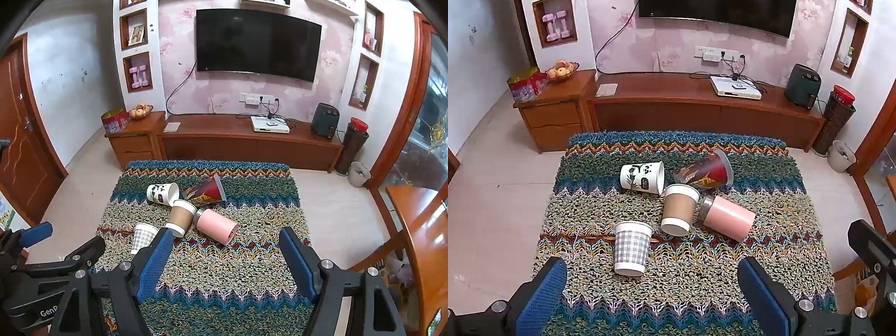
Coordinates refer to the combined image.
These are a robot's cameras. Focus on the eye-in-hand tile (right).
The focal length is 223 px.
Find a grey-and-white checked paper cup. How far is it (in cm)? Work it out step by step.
Location: (631, 248)
Edges: (615, 248), (649, 249)
Span in pixels = sqrt((649 - 615)^2 + (249 - 248)^2) = 34 px
Actual span: about 5.9 cm
Distance from the camera = focal length * actual span / span in pixels = 223 * 5.9 / 34 = 38.7 cm
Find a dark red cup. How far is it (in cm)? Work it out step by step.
Location: (703, 172)
Edges: (695, 161), (712, 187)
Span in pixels = sqrt((712 - 695)^2 + (187 - 161)^2) = 31 px
Actual span: about 6.6 cm
Distance from the camera = focal length * actual span / span in pixels = 223 * 6.6 / 31 = 47.5 cm
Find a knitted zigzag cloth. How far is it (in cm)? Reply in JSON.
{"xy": [671, 335], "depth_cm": 32.9}
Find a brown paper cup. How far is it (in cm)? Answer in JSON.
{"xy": [678, 209], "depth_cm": 40.2}
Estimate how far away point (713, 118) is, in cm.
135.7
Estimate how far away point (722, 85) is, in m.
1.292
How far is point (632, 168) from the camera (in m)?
0.464
